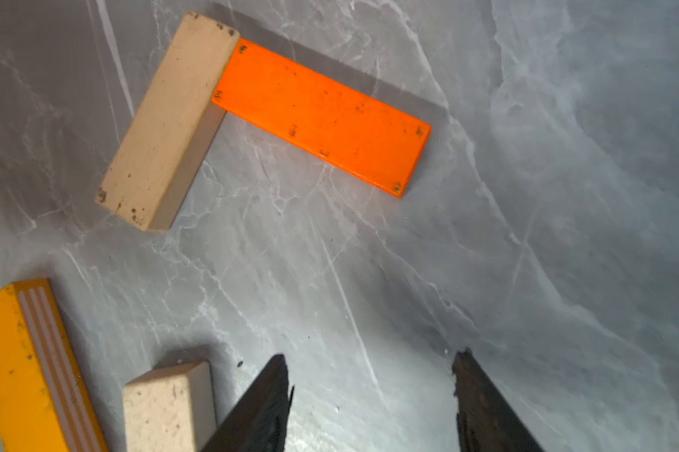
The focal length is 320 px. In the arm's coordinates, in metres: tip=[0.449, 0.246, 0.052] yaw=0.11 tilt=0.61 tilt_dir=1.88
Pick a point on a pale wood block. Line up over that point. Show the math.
Pale wood block: pixel (168, 118)
Going straight down, the gripper lands at: (386, 337)
Gap right in the image ≈ -0.091 m
Gap up in the image ≈ 0.083 m
Image right, in the arm's axes = (cos(yaw), sin(yaw)) = (cos(0.11), sin(0.11)) = (0.994, 0.110)
Image up, in the arm's axes = (-sin(yaw), cos(yaw)) = (-0.110, 0.994)
Move = gap right × image right + gap up × image up = -0.091 × (0.994, 0.110) + 0.083 × (-0.110, 0.994) = (-0.100, 0.072) m
New position = tip + move = (0.449, 0.246) + (-0.100, 0.072) = (0.349, 0.318) m
Distance to move = √((-0.100)² + 0.072²) = 0.123 m
Already lined up (within 0.02 m)? 0.123 ≥ 0.02, so no
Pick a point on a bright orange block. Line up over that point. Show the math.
Bright orange block: pixel (320, 113)
Going straight down, the gripper lands at: (386, 337)
Gap right in the image ≈ -0.025 m
Gap up in the image ≈ 0.082 m
Image right, in the arm's axes = (cos(yaw), sin(yaw)) = (cos(0.11), sin(0.11)) = (0.994, 0.110)
Image up, in the arm's axes = (-sin(yaw), cos(yaw)) = (-0.110, 0.994)
Move = gap right × image right + gap up × image up = -0.025 × (0.994, 0.110) + 0.082 × (-0.110, 0.994) = (-0.034, 0.079) m
New position = tip + move = (0.449, 0.246) + (-0.034, 0.079) = (0.415, 0.325) m
Distance to move = √((-0.034)² + 0.079²) = 0.086 m
Already lined up (within 0.02 m)? 0.086 ≥ 0.02, so no
